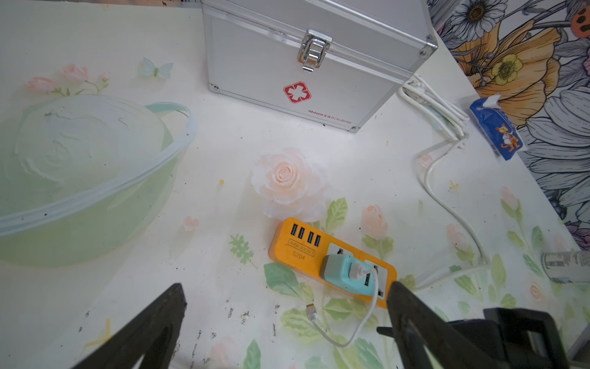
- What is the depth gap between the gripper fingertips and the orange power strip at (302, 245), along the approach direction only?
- ~12.3 centimeters.
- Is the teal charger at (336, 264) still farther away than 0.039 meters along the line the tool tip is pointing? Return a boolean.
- True
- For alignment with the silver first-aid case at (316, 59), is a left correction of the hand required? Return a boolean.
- False
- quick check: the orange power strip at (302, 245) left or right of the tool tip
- Right.
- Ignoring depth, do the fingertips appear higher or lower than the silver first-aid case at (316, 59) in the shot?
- Lower.
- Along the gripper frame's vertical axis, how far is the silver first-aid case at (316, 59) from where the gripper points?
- 9.5 centimeters up.
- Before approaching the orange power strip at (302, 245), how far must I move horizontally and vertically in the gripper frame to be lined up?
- 1.5 centimeters right, 8.9 centimeters down.
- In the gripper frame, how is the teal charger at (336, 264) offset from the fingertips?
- 4.9 centimeters right, 8.1 centimeters down, 8.9 centimeters forward.
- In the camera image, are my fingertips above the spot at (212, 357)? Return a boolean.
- True.
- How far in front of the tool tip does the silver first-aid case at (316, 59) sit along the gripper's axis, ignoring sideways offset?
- ~21.3 centimeters.
